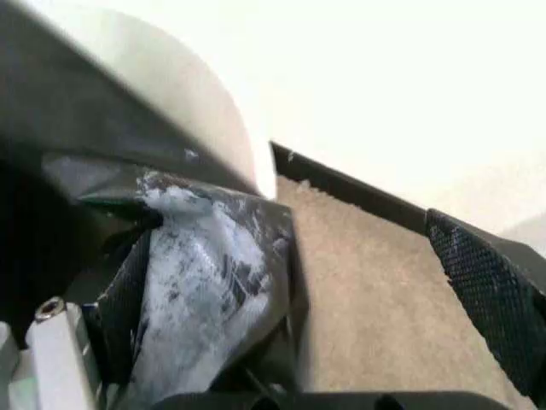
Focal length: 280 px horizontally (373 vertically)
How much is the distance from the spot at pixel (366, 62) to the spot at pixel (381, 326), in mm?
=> 330 millimeters.
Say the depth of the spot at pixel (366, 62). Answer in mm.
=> 415 millimeters.
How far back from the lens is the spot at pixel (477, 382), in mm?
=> 494 millimeters.
